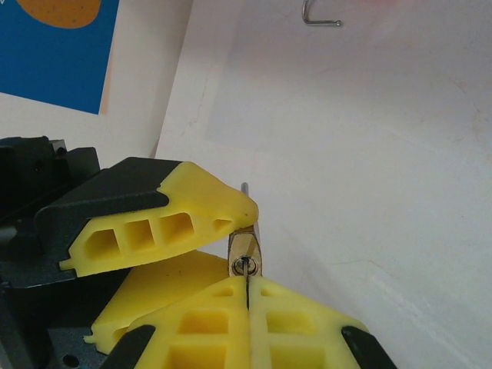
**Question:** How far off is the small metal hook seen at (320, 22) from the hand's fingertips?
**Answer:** approx. 241 mm

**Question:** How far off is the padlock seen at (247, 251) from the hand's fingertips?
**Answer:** approx. 17 mm

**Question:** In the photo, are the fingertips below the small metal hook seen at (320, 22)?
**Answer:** yes

